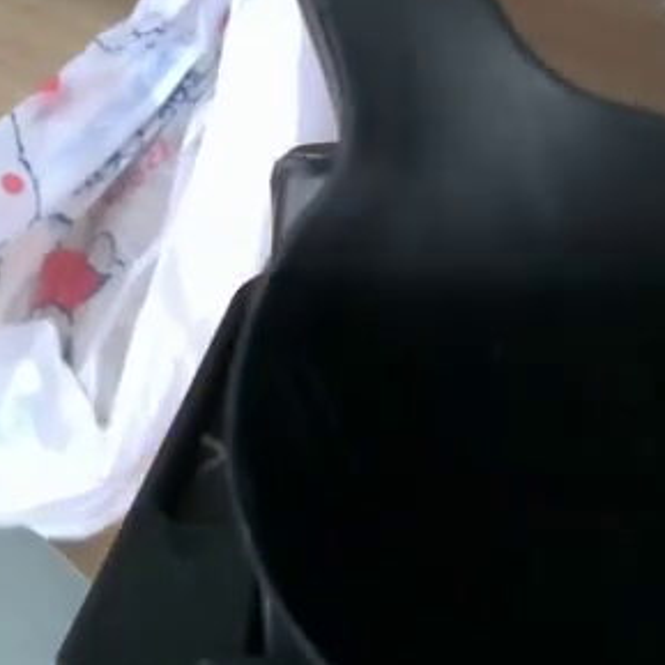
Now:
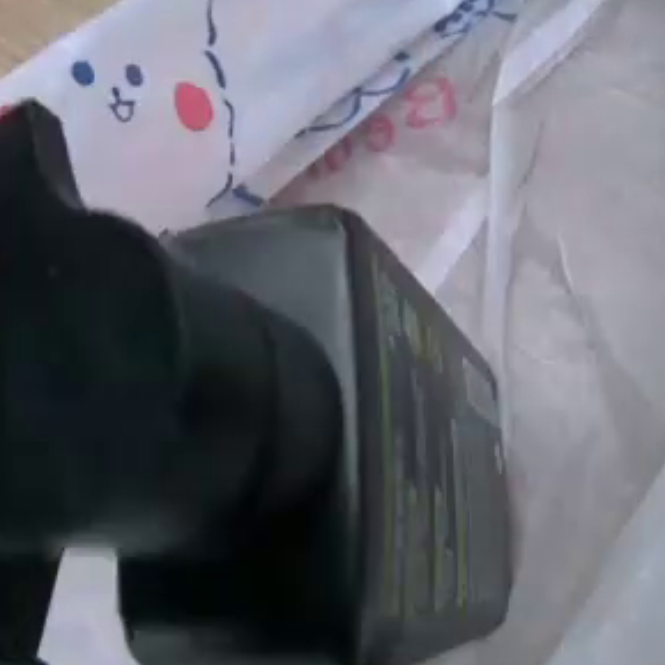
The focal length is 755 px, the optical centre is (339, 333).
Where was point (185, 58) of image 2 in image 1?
[6, 162]
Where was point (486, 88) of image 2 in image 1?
[183, 141]
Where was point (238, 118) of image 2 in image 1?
[40, 184]
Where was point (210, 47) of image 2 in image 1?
[21, 154]
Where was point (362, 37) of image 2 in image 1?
[111, 131]
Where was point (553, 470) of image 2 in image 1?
hidden
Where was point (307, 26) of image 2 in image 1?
[75, 133]
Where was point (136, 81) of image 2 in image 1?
out of view
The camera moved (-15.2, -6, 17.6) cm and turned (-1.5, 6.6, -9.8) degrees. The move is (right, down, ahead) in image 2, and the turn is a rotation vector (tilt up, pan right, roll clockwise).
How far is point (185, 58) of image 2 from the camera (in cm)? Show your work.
Match in image 1: (6, 162)
Lens distortion: small
With the camera's turn undone = (6, 162) rotated by (1.5, -6.6, 9.8) degrees = (-68, 65)
Disparity in x = -68 - 185 = -253 px
Pixels from centre = -68 - 339 = -407 px
Depth = (focal length * move right - pixels from centre * move ahead) / disparity = (755 * (-15.2) - (-407) * 17.6) / (-253) = (-11476 - (-7163.2)) / (-253) = -4312.8 / (-253) = 17.0 cm
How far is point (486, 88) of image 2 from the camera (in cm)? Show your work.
Match in image 1: (183, 141)
Lens distortion: small
With the camera's turn undone = (183, 141) rotated by (1.5, -6.6, 9.8) degrees = (127, 82)
Disparity in x = 127 - 486 = -359 px
Pixels from centre = 127 - 339 = -212 px
Depth = (focal length * move right - pixels from centre * move ahead) / disparity = (755 * (-15.2) - (-212) * 17.6) / (-359) = (-11476 - (-3731.2)) / (-359) = -7744.8 / (-359) = 21.6 cm
